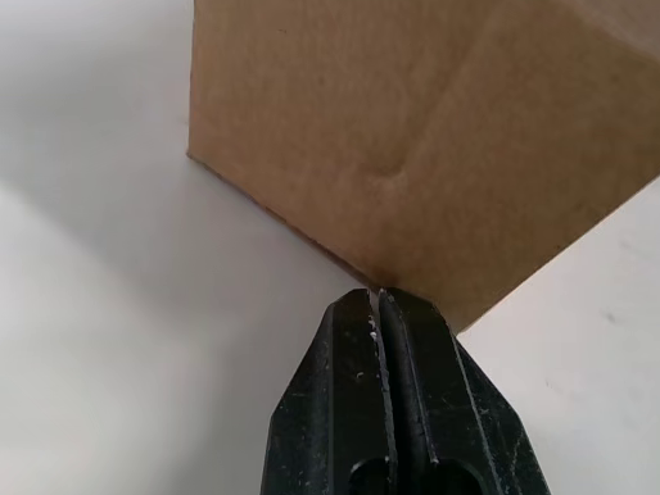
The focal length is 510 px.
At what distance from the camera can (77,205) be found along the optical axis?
0.10 meters

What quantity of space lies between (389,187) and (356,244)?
0.02m

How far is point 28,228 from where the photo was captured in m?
0.09

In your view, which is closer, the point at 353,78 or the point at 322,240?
the point at 353,78

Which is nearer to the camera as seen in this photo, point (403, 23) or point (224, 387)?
point (403, 23)

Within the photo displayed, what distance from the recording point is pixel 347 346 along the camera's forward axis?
0.07 metres

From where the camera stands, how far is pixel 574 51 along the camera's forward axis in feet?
0.18

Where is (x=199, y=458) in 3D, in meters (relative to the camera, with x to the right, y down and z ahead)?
(-0.021, 0.034, 0.080)

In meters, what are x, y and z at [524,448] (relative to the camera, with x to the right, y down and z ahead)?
(0.024, 0.024, 0.060)

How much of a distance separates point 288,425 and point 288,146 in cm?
4.6

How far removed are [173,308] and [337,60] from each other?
0.170 feet

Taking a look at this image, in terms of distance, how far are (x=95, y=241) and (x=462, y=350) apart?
0.223ft

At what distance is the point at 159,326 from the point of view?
89 millimetres

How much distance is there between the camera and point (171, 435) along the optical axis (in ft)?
0.27

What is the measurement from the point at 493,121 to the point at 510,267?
2.5 cm

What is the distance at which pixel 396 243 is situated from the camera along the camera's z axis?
86mm

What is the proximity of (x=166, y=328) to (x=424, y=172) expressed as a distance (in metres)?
0.05

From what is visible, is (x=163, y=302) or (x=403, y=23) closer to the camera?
(x=403, y=23)

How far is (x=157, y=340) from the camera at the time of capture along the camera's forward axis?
8.8 centimetres

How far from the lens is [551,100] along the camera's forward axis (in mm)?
59

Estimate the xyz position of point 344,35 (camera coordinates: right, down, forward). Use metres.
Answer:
(0.002, -0.028, 0.067)
